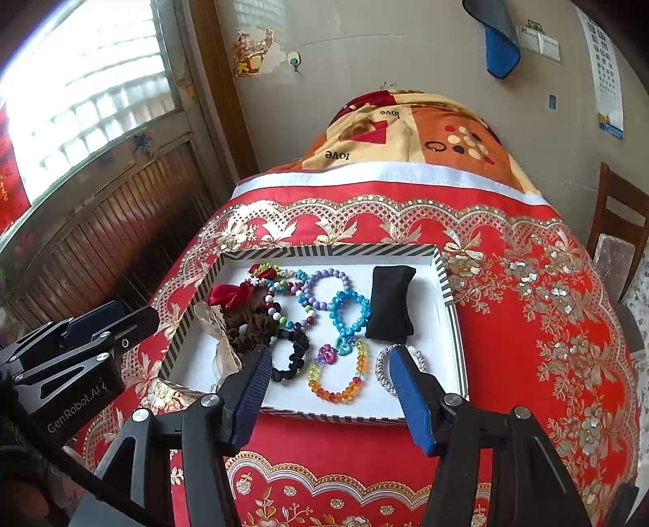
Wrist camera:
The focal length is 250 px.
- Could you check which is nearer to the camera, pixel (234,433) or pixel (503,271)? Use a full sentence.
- Measured from the camera, the closer of pixel (234,433) and pixel (503,271) is pixel (234,433).
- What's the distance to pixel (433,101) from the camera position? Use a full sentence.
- The distance from the camera to pixel (433,101) is 0.494 m.
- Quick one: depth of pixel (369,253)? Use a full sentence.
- In this image, the depth of pixel (369,253) is roughly 0.343 m.
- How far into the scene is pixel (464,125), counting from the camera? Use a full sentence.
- In this image, the depth of pixel (464,125) is roughly 0.471 m.
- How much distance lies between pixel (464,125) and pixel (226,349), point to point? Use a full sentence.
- Taking depth into account, pixel (464,125) and pixel (226,349) are 0.709 m apart.
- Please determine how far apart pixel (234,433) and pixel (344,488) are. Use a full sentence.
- distance from pixel (234,433) to pixel (344,488) is roughly 0.181 m
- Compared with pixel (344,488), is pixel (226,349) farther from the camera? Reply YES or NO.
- YES.
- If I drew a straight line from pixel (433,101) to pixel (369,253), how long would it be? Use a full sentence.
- Pixel (433,101) and pixel (369,253) are 0.535 m apart.
